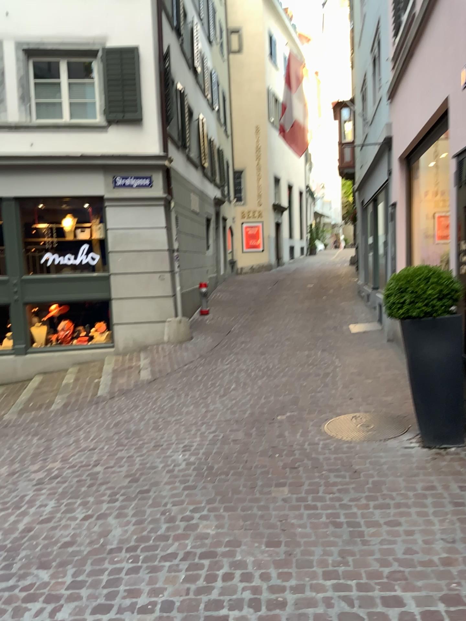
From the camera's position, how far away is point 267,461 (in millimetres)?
3803

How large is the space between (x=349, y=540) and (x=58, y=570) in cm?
150

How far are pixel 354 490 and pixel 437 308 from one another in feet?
4.62

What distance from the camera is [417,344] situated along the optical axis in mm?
3785

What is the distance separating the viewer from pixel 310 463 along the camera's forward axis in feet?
12.1

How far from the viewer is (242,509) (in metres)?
3.08

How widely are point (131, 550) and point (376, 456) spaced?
1841mm

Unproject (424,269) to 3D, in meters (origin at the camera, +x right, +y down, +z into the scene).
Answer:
(1.47, -0.26, 3.94)

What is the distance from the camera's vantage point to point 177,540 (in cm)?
280

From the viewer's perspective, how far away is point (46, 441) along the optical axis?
4.98 metres

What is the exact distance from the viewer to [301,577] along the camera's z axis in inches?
93.3

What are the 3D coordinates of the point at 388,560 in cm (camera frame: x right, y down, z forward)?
(74, 121, 244)

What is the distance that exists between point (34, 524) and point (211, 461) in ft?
4.26

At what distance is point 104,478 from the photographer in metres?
3.85

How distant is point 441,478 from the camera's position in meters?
3.25

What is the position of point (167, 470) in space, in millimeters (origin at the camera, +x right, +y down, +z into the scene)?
(-479, 1240, 3832)
